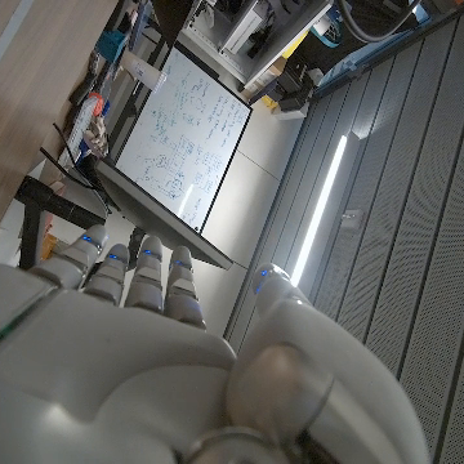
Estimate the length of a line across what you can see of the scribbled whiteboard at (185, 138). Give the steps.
Real size ≈ 78.2 cm
Edge pixels: (139, 116), (230, 161)
Size in the image = √((230 - 139)² + (161 - 116)²) = 102 px
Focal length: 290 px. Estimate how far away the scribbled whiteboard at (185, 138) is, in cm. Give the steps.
Depth = focal length × real size / size in the image = 290 × 78.2 / 102 = 222.3 cm
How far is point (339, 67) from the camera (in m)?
2.698
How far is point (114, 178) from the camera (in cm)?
60.2
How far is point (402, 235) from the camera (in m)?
1.596
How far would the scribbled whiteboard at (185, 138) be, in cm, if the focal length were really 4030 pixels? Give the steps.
Depth = focal length × real size / size in the image = 4030 × 78.2 / 102 = 3089.7 cm
